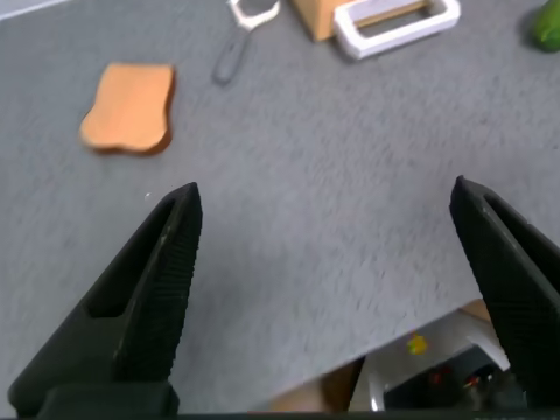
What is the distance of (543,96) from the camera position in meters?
0.442

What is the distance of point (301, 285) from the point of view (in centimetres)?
37.7

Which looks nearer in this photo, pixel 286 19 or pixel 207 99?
pixel 207 99

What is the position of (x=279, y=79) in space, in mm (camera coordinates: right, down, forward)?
(0, -159, 460)

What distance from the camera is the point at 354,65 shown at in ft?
1.523

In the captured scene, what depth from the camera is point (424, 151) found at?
42.2 centimetres

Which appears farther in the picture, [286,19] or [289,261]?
[286,19]

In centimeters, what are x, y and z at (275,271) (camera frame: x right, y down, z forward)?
(-0.4, 6.2, 38.2)

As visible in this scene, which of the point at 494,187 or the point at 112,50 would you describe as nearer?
the point at 494,187

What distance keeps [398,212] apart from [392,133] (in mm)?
97

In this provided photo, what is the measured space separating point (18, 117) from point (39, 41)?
11.3cm

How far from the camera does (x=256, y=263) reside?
0.386 metres

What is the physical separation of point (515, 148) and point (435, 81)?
0.404 feet

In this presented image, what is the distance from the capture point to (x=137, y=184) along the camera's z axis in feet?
1.374

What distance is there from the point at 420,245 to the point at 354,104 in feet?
0.600

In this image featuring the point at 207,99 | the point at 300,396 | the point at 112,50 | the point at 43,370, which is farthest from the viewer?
the point at 112,50

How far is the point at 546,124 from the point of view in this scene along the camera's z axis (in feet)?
1.408

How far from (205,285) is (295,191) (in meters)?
0.135

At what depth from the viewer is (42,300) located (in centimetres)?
38.0

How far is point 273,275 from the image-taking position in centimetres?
38.1

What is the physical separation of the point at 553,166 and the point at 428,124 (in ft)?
0.482

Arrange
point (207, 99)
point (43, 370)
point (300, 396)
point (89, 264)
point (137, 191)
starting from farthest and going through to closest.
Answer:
1. point (207, 99)
2. point (137, 191)
3. point (89, 264)
4. point (300, 396)
5. point (43, 370)

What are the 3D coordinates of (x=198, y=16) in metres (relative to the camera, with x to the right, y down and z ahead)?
(-0.106, -0.254, 0.497)
